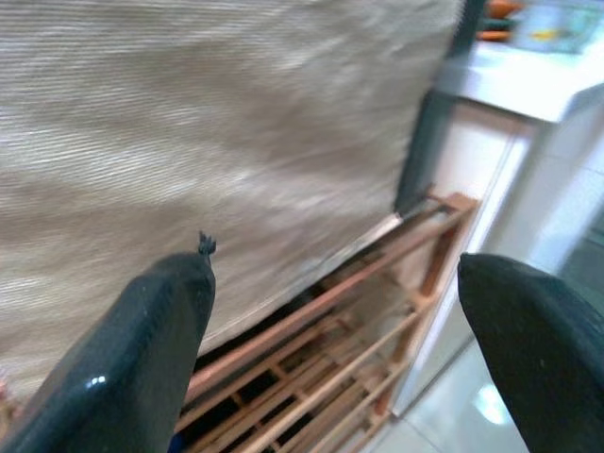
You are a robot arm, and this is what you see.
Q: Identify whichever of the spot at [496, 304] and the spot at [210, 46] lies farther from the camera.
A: the spot at [210, 46]
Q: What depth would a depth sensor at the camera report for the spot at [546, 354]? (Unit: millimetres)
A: 68mm
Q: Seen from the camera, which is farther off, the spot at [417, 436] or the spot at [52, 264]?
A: the spot at [417, 436]
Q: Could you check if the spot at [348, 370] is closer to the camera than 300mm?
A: nope
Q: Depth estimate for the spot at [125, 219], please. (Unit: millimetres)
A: 192mm
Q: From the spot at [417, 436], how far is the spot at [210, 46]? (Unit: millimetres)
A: 931mm
